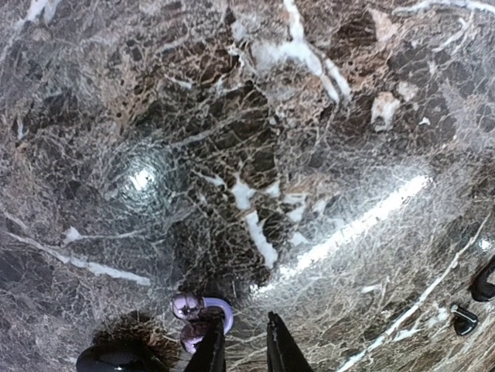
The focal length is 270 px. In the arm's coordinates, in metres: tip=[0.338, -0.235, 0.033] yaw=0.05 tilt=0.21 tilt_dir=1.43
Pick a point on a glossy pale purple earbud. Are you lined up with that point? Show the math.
Glossy pale purple earbud: pixel (188, 305)
Spot straight below the gripper: (245, 299)
Gap right in the picture ≈ -0.025 m
Gap up in the picture ≈ 0.000 m
Picture right, in the arm's axes = (cos(yaw), sin(yaw)) = (cos(0.05), sin(0.05)) = (0.999, 0.050)
Picture up, in the arm's axes = (-sin(yaw), cos(yaw)) = (-0.050, 0.999)
Move = gap right × picture right + gap up × picture up = -0.025 × (0.999, 0.050) + 0.000 × (-0.050, 0.999) = (-0.025, -0.001) m
Goal = tip + move = (0.338, -0.235) + (-0.025, -0.001) = (0.313, -0.236) m
Length of the move = √((-0.025)² + (-0.001)²) = 0.025 m
Lined up (within 0.02 m)? 0.025 ≥ 0.02, so no
